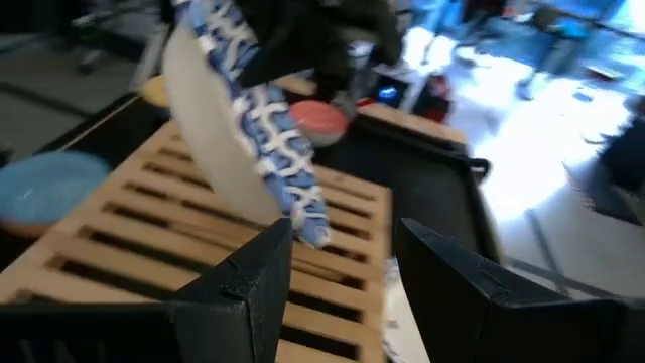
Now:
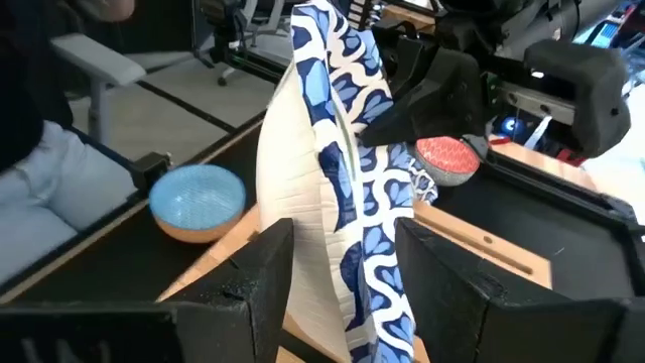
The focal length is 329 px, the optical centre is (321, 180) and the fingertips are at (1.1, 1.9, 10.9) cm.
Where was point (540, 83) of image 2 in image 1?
[352, 22]
